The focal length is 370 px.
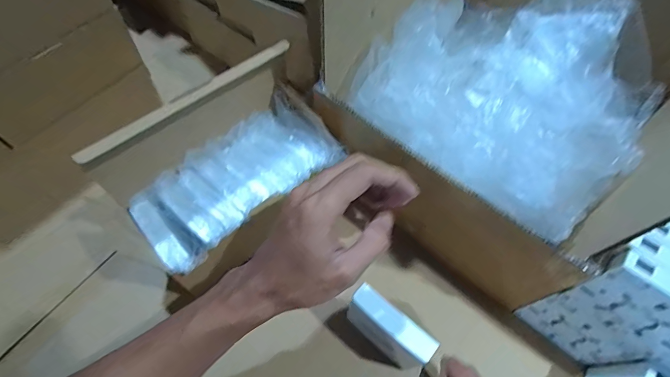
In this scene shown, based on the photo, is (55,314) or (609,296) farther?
(55,314)

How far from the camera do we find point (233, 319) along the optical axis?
274 mm

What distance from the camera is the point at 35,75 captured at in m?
0.47

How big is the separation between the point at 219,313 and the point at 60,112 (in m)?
0.44

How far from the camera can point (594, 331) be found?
0.36 meters

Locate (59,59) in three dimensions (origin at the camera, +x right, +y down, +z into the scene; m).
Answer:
(-0.352, -0.165, 0.476)

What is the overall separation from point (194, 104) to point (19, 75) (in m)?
0.30

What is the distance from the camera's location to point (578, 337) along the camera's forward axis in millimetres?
387

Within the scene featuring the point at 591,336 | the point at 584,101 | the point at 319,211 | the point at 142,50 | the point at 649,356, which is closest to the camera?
the point at 319,211

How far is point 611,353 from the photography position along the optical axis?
14.48 inches

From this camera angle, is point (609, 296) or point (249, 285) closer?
point (249, 285)

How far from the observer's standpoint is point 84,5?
44.8 centimetres

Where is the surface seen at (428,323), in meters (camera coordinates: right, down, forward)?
(0.107, 0.155, 0.428)

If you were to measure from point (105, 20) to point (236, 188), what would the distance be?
30.8 centimetres

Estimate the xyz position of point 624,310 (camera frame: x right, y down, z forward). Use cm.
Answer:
(24.7, 10.4, 31.8)

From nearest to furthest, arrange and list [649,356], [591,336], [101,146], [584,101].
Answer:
1. [101,146]
2. [649,356]
3. [591,336]
4. [584,101]

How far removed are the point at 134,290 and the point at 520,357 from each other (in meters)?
0.43

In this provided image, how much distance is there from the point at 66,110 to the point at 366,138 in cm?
44.9

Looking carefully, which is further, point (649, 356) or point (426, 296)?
point (426, 296)

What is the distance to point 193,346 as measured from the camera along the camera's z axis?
0.28 m

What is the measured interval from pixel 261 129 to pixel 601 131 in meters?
0.35

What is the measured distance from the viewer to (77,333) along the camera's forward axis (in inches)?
15.51

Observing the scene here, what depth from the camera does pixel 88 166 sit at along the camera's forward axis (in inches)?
11.85
